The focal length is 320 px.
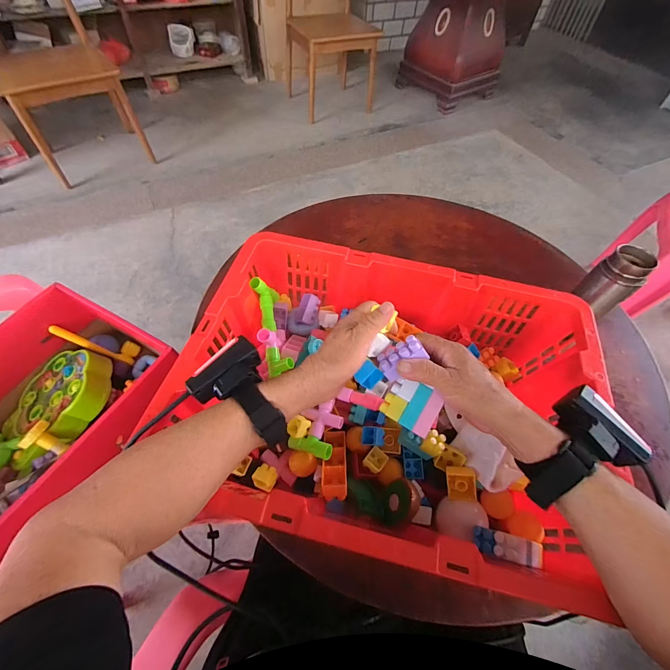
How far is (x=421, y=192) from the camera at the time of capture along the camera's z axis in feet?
5.381

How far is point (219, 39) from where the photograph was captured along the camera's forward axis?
191.6cm

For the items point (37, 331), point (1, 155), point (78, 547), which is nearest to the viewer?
point (78, 547)

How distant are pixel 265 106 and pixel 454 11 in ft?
3.718

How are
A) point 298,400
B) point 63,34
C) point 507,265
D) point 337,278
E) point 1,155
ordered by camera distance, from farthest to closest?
point 63,34 > point 1,155 > point 507,265 > point 337,278 > point 298,400

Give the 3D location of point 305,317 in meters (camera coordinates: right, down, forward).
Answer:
(-0.046, -0.027, 0.506)

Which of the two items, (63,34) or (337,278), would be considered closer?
(337,278)

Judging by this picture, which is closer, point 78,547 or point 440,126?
point 78,547

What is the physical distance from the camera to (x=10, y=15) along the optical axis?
1.522 m

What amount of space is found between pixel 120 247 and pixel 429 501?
149.7cm

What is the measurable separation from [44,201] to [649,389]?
2.124m

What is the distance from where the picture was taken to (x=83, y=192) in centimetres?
148.0

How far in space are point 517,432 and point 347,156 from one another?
5.930 ft

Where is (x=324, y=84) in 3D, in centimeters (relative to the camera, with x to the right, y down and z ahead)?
(-6.7, -156.7, 201.9)

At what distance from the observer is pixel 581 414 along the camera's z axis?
0.281m

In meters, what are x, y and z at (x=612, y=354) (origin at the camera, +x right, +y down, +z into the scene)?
(0.492, 0.035, 0.572)

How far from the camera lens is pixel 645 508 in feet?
0.811

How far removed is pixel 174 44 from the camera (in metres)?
1.860

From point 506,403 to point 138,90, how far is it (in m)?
2.543

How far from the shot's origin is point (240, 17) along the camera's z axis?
1.826 meters

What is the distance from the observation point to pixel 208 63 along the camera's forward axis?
1.957 meters

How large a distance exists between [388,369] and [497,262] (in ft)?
1.667
